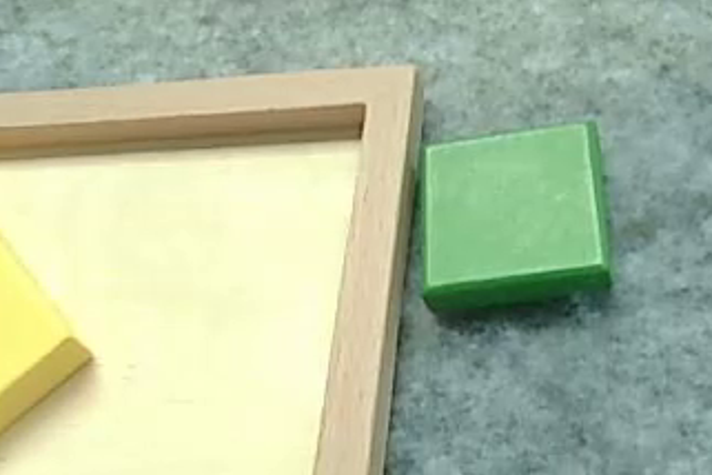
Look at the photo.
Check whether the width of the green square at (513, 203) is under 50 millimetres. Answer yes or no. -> Yes.
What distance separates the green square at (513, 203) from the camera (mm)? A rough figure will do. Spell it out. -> One hundred eighty-eight millimetres.
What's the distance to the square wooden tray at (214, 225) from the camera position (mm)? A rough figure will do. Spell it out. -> Two hundred eight millimetres.
